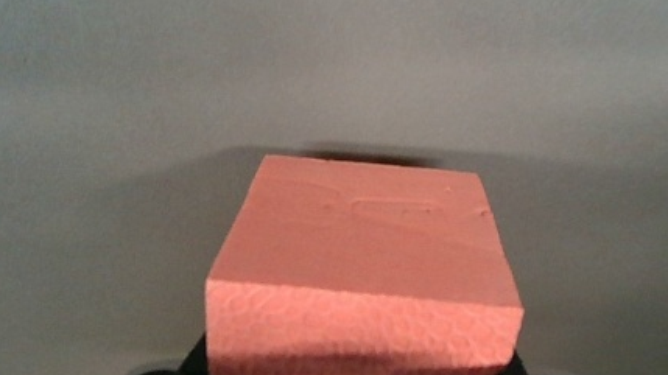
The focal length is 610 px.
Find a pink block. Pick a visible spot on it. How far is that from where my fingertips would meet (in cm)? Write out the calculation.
Where the fingertips would meet: pixel (361, 349), depth ≈ 16.4 cm
Pink block: pixel (365, 308), depth ≈ 11.2 cm
Forward = object depth - fingertip depth = 11.2 - 16.4 = -5.2 cm
Right of the fingertips ≈ 0.4 cm
Down from the fingertips ≈ -2.8 cm
Distance = √(forward² + right² + down²) = √((-5.2)² + 0.4² + (-2.8)²) = 5.9 cm
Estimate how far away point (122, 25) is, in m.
0.167
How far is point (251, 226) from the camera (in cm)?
12.7
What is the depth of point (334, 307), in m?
0.111
